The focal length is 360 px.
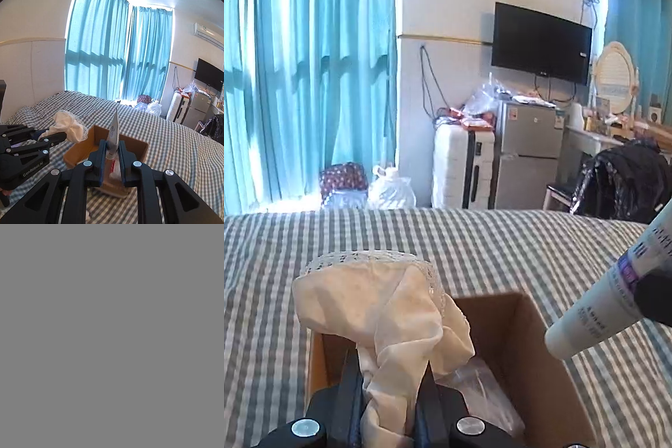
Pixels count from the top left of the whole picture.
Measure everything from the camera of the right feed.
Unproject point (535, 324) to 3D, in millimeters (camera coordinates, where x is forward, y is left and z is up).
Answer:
(334, -88, -96)

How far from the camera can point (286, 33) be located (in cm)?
180.5

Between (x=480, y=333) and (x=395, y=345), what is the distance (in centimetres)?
30.0

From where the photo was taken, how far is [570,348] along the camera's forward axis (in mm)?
157

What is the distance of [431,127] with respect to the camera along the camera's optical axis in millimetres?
2208

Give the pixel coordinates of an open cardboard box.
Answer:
[543, 358]

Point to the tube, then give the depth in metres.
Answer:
(650, 262), 0.117 metres

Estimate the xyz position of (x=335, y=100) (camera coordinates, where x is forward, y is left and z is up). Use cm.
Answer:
(211.7, 69.0, 81.4)

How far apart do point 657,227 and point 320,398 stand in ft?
0.415

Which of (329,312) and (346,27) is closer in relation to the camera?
(329,312)

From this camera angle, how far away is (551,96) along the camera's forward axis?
2.252m

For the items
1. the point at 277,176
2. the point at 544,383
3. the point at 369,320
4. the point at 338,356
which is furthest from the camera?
the point at 277,176

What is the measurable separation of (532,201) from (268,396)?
1.981m

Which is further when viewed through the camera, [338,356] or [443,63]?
[443,63]

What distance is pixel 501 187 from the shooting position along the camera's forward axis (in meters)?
2.044

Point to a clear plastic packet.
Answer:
[484, 394]

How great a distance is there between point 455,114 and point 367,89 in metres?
0.601

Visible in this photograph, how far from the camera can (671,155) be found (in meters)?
2.120

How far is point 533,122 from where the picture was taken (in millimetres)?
1936

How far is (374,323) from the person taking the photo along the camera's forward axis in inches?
4.04
